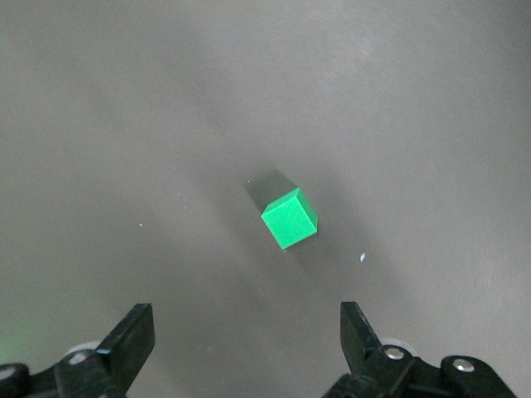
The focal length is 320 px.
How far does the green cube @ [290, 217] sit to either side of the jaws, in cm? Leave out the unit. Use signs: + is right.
2.9
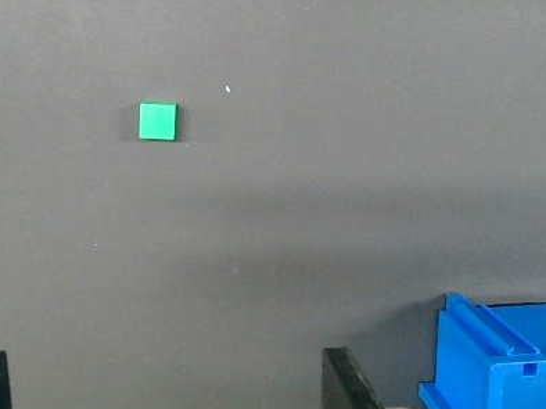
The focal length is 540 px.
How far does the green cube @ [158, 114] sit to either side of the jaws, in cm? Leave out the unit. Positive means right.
-3.4
